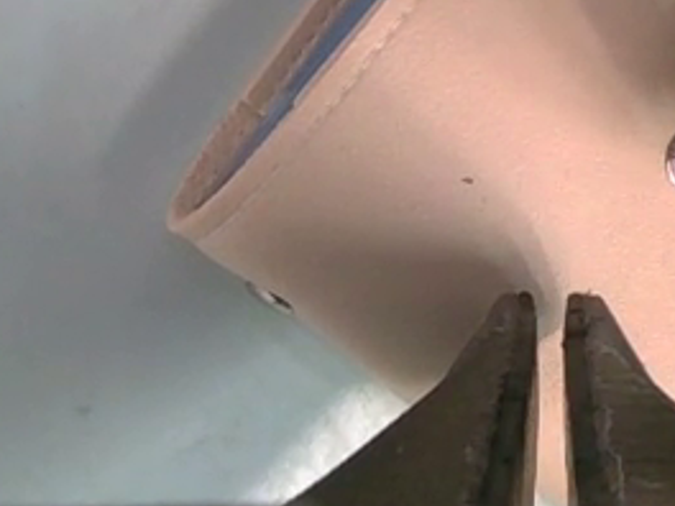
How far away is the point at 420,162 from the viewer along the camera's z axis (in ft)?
0.45

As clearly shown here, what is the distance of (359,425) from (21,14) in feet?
0.23

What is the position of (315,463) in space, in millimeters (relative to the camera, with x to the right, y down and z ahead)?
(-2, 29, 157)

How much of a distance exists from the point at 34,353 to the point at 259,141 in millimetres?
36

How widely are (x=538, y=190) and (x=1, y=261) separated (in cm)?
6.5

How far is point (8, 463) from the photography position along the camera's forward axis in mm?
139

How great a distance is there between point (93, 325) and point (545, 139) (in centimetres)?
6.1

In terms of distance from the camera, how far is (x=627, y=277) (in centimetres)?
15.4

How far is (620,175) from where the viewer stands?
149mm

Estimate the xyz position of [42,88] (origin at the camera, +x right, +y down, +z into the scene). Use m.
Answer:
(-0.033, -0.019, 0.133)

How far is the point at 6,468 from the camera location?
13.9 centimetres

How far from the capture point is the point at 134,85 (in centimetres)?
13.8

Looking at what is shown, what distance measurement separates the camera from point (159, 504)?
14.8 centimetres

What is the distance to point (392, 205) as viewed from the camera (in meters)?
0.14

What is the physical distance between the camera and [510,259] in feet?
0.48

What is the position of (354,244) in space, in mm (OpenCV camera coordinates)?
(3, -1, 137)
